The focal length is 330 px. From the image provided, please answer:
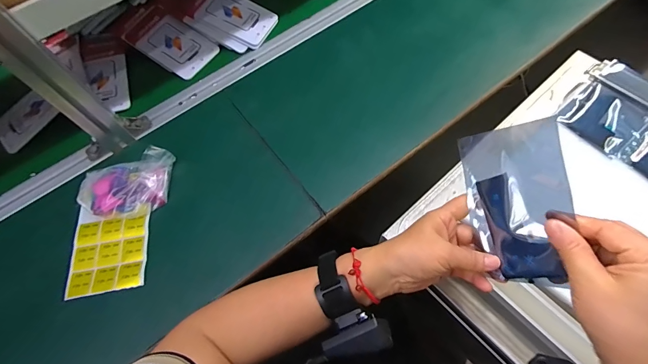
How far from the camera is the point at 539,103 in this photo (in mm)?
545

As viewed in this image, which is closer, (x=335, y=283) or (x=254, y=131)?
(x=335, y=283)

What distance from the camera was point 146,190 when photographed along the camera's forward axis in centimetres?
47.0

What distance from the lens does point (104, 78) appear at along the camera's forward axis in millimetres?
568

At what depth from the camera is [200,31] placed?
599 millimetres

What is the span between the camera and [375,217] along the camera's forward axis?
20.79 inches

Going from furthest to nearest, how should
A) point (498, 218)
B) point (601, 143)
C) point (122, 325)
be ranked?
1. point (601, 143)
2. point (122, 325)
3. point (498, 218)

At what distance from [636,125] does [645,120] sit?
0.017 meters

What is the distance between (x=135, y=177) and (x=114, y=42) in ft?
0.978

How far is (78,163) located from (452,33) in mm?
657

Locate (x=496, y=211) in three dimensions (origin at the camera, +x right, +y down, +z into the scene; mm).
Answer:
(170, 29, 328)

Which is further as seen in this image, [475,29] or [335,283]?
[475,29]

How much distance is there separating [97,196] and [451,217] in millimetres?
475

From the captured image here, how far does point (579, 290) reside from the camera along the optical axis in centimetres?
25.0

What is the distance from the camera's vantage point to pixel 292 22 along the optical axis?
628 millimetres

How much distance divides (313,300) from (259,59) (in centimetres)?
43.9

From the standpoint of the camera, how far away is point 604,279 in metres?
0.240

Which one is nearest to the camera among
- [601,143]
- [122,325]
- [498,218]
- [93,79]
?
[498,218]

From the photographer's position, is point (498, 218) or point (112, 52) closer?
point (498, 218)

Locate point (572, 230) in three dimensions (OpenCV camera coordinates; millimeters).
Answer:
(202, 39, 270)

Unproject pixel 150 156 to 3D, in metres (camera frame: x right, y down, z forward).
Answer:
(-0.253, -0.037, 0.487)

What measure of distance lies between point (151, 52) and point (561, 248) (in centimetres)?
65.6

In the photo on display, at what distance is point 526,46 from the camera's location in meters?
0.560
